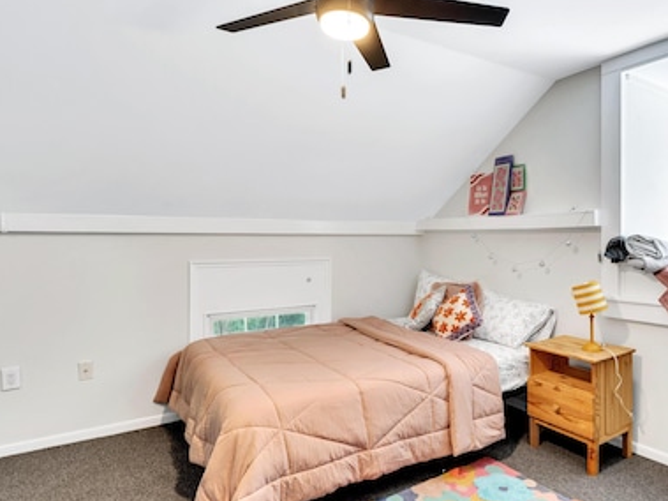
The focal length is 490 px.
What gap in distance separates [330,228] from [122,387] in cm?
179

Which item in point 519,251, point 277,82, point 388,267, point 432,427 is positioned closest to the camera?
point 432,427

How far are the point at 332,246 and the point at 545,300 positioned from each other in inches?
68.2

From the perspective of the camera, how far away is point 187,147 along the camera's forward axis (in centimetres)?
307

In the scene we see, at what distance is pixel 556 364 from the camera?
271 centimetres

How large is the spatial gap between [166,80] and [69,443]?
7.19 ft

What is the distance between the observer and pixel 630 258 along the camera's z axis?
7.91ft

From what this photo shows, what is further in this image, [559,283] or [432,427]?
[559,283]

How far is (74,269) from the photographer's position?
3.24 meters

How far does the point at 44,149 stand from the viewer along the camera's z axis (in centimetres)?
287

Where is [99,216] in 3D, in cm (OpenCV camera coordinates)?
(-138, -20, 327)

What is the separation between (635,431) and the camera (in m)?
2.51

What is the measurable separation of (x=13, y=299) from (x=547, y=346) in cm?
305

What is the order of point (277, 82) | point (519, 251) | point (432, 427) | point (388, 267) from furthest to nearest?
point (388, 267)
point (519, 251)
point (277, 82)
point (432, 427)

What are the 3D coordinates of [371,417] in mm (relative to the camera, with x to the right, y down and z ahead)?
(180, 759, 2191)

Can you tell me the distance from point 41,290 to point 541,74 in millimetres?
3318

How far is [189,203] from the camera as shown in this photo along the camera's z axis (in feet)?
11.3

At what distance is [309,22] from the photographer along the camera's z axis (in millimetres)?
2492

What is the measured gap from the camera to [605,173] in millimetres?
2678

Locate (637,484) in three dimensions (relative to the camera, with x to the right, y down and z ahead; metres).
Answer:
(1.52, 1.17, 2.19)

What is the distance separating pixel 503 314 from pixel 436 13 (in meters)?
2.14
